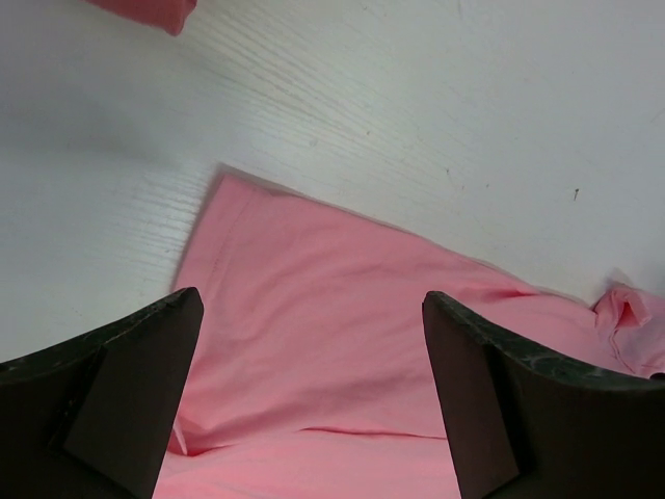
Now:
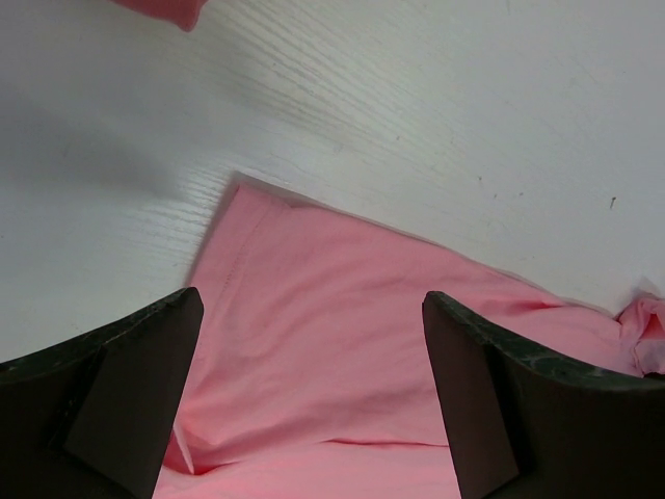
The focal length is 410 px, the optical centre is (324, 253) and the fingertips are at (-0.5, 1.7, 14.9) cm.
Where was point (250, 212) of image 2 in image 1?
[235, 200]
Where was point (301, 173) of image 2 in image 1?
[280, 164]
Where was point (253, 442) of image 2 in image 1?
[243, 427]
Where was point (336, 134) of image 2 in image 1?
[311, 129]
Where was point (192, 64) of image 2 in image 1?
[178, 66]
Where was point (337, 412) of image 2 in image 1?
[324, 398]
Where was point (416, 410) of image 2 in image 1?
[400, 397]
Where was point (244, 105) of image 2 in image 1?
[226, 103]
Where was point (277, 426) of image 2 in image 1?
[267, 412]
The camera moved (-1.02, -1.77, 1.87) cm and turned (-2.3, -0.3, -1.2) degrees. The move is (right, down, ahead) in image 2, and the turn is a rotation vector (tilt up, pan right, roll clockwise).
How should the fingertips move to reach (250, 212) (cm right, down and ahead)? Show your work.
Match in image 1: (235, 200)
Lens distortion: small
With the camera's turn undone = (235, 200) rotated by (2.3, 0.3, 1.2) degrees = (238, 181)
Shift in y = 181 - 212 = -31 px
Pixels from centre = 181 - 253 = -72 px
Depth = (focal length · move down - pixels from centre · move ahead) / shift = (410 · (-1.77) - (-72) · 1.87) / (-31) = (-725.7 - (-134.64)) / (-31) = -591.06 / (-31) = 19.1 cm
Right of the camera = (x - centre x) · depth / focal length = (250 - 324) · 19.1 / 410 = -3.4 cm
Down from the camera = (y - centre y) · depth / focal length = (212 - 253) · 19.1 / 410 = -1.9 cm
From the fingertips = (right, down, depth) - fingertips = (-3.4, -1.9, 19.1) - (-0.5, 1.7, 14.9) = (-2.9, -3.6, 4.2) cm
Between the fingers? no
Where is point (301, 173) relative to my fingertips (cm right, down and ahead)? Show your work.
Match in image 1: (280, 164)
Lens distortion: small
With the camera's turn undone = (280, 164) rotated by (2.3, 0.3, 1.2) degrees = (284, 146)
Shift in y = 146 - 173 = -27 px
Pixels from centre = 146 - 253 = -107 px
Depth = (focal length · move down - pixels from centre · move ahead) / shift = (410 · (-1.77) - (-107) · 1.87) / (-27) = (-725.7 - (-200.09)) / (-27) = -525.61 / (-27) = 19.5 cm
Right of the camera = (x - centre x) · depth / focal length = (301 - 324) · 19.5 / 410 = -1.1 cm
Down from the camera = (y - centre y) · depth / focal length = (173 - 253) · 19.5 / 410 = -3.8 cm
From the fingertips = (right, down, depth) - fingertips = (-1.1, -3.8, 19.5) - (-0.5, 1.7, 14.9) = (-0.6, -5.5, 4.6) cm
Between the fingers? no
